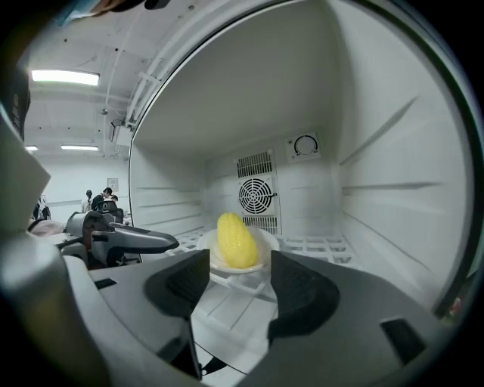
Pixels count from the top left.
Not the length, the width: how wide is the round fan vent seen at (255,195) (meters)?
0.080m
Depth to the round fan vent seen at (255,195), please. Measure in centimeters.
25.7cm
